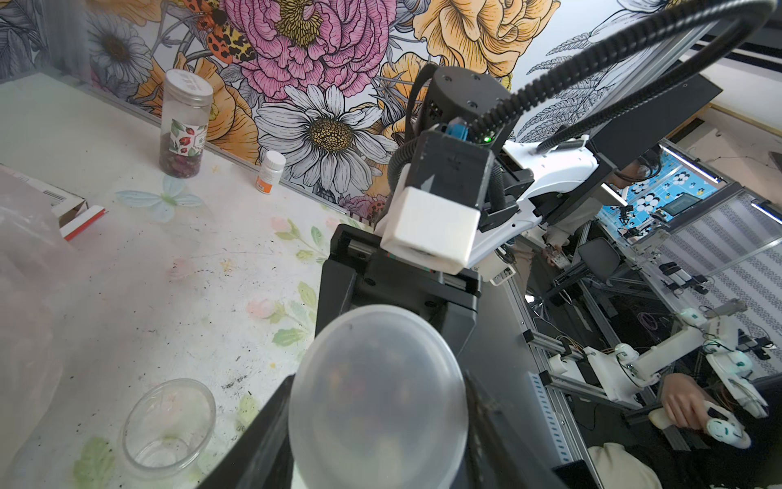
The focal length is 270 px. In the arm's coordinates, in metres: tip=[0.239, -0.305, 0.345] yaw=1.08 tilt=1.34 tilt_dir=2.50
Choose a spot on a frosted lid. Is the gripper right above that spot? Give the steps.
Frosted lid: pixel (377, 389)
Where the gripper would land: (383, 391)
Offset right in the image ≈ -0.009 m
Offset up in the image ≈ -0.005 m
Image right, in the arm's axes = (cos(yaw), sin(yaw)) = (cos(1.08), sin(1.08)) = (0.471, 0.882)
Image up, in the arm's axes = (-sin(yaw), cos(yaw)) = (-0.882, 0.471)
Move = offset right * image right + offset up * image up = -0.009 * (0.471, 0.882) + (-0.005) * (-0.882, 0.471) = (0.000, -0.010) m
Target = tip + move = (0.239, -0.305) + (0.000, -0.010) = (0.239, -0.315) m
Distance to move = sqrt(0.000^2 + (-0.010)^2) = 0.010 m
Lined up (within 0.02 m)? 0.010 < 0.02, so yes
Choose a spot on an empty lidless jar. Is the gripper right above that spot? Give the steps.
Empty lidless jar: pixel (169, 427)
Where the gripper would land: (383, 391)
Offset right in the image ≈ -0.062 m
Offset up in the image ≈ 0.019 m (measured parallel to the ground, though from here the point appears below the landing spot)
Image right, in the arm's axes = (cos(yaw), sin(yaw)) = (cos(1.08), sin(1.08)) = (0.471, 0.882)
Image up, in the arm's axes = (-sin(yaw), cos(yaw)) = (-0.882, 0.471)
Move = offset right * image right + offset up * image up = -0.062 * (0.471, 0.882) + 0.019 * (-0.882, 0.471) = (-0.046, -0.046) m
Target = tip + move = (0.239, -0.305) + (-0.046, -0.046) = (0.193, -0.351) m
Distance to move = sqrt((-0.046)^2 + (-0.046)^2) = 0.065 m
Lined up (within 0.02 m)? 0.065 >= 0.02, so no
